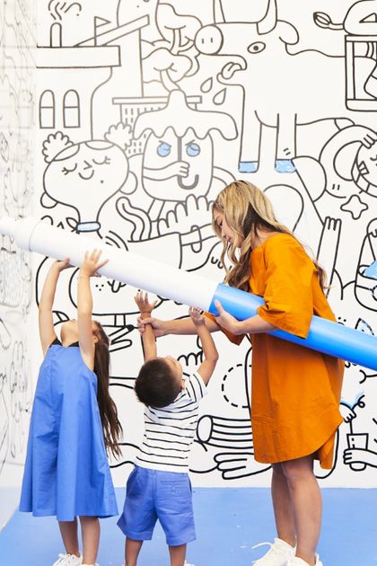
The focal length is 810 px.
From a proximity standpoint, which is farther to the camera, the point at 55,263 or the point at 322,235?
the point at 322,235

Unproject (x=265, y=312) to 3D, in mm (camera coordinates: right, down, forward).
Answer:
(224, 85, 2392)

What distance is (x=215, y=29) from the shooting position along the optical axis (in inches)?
144

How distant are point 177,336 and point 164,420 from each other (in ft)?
4.03

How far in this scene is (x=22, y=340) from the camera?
3.45 meters

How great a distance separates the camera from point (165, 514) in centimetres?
241

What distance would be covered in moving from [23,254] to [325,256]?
1338 mm

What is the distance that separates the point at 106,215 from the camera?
3.65m

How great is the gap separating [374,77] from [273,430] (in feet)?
6.21

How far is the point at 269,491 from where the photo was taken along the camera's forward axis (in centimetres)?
355

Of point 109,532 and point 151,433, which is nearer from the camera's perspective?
point 151,433

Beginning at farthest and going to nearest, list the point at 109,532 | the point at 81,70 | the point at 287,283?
the point at 81,70 > the point at 109,532 > the point at 287,283

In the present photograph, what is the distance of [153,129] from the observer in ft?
12.0

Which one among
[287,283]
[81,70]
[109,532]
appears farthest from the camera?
[81,70]

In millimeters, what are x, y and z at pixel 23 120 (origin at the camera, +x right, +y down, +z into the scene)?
(-686, -674, 3368)

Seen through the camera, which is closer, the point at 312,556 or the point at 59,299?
the point at 312,556

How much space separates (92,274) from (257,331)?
52 centimetres

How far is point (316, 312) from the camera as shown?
8.42 ft

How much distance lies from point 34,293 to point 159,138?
894 millimetres

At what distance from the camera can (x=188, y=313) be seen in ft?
11.9

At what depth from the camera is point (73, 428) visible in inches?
94.9

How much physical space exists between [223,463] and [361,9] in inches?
83.3

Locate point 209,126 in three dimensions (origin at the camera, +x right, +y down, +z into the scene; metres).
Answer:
(0.09, -0.70, 3.66)
